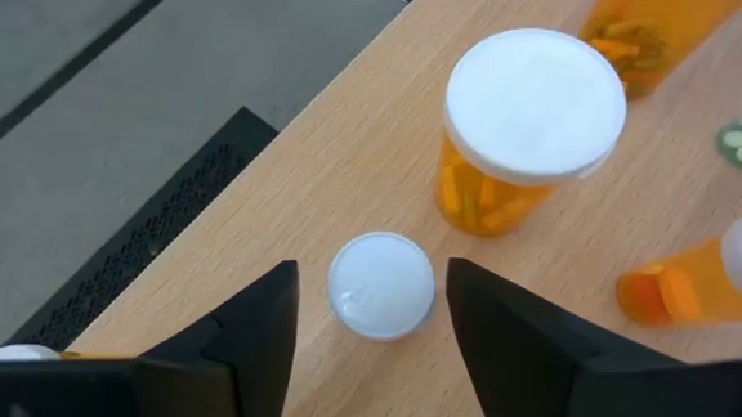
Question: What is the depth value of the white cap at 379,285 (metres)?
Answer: Approximately 0.099 m.

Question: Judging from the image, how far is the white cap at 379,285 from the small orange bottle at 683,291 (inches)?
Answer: It's about 3.6 in.

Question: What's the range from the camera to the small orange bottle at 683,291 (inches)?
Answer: 4.7 in from the camera.

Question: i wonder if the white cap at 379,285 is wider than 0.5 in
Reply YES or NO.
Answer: YES

